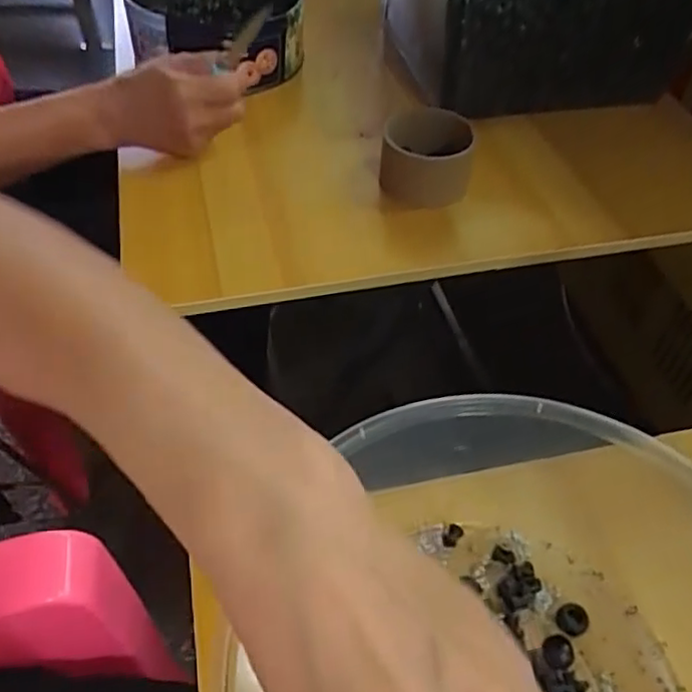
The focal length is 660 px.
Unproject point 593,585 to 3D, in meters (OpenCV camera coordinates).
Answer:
(0.134, 0.129, 0.357)

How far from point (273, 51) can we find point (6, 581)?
1.866 ft

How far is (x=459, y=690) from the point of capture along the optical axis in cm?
18.7

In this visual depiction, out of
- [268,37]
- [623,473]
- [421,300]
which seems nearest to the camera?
[623,473]

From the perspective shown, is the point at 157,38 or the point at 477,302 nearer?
the point at 157,38

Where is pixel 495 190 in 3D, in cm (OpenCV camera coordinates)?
(14.1, -14.7, 62.1)

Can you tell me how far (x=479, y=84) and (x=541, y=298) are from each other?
11.23 inches

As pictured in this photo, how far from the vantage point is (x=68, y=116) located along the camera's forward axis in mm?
600

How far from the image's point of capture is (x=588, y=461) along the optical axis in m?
0.40

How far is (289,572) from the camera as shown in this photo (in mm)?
194

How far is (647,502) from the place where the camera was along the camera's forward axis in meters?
0.39

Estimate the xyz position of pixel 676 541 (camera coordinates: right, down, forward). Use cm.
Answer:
(19.2, 11.3, 38.3)

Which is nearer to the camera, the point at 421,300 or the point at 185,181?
the point at 185,181

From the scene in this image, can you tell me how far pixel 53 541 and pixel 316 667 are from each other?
0.28 m

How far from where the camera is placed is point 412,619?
19.5 centimetres

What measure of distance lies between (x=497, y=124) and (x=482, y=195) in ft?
0.39

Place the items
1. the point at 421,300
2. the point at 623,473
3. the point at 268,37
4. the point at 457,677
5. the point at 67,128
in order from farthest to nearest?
1. the point at 421,300
2. the point at 268,37
3. the point at 67,128
4. the point at 623,473
5. the point at 457,677

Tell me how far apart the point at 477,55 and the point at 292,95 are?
20.7 centimetres

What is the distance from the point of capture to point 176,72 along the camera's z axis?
572mm

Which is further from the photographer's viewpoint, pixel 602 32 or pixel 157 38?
pixel 157 38

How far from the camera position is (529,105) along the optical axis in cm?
69.6

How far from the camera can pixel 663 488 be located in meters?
0.39
